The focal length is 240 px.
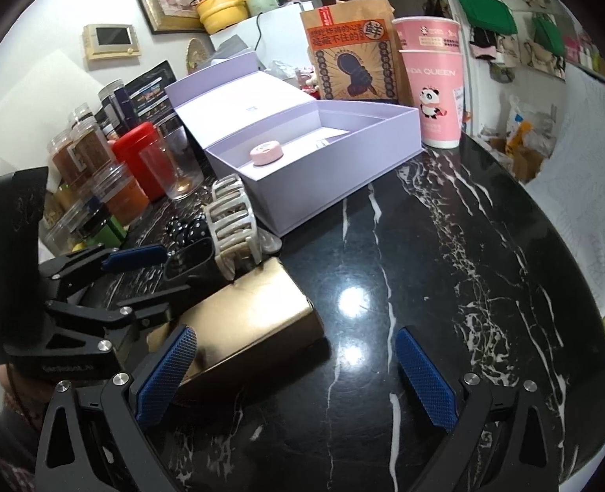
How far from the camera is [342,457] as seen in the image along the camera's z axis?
0.276 feet

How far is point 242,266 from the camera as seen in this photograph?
0.504ft

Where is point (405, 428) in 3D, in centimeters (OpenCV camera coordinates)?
(5.2, 9.0, 8.7)

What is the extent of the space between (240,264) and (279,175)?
8.1 cm

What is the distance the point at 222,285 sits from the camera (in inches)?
6.35

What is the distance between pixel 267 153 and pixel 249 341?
29.4cm

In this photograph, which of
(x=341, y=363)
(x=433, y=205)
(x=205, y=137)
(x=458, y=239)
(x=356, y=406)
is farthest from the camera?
(x=205, y=137)

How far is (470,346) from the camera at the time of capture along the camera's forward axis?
10.5 centimetres

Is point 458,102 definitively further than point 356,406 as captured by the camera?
Yes

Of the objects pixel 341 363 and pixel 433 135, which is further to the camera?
pixel 433 135

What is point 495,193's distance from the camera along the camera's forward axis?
18.4 centimetres

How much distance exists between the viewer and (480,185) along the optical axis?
197mm

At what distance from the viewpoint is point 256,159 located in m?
0.347

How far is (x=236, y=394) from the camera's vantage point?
12.3cm

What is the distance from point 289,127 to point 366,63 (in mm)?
178

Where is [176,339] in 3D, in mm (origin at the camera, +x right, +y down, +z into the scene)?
(-55, 40, 89)

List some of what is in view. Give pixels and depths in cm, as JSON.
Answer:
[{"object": "pink round case", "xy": [266, 152], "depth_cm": 33.7}, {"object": "gold box", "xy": [246, 325], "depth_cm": 11.7}, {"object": "open lavender box", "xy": [332, 179], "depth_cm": 21.9}]

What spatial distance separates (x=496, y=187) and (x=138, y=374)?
0.312m
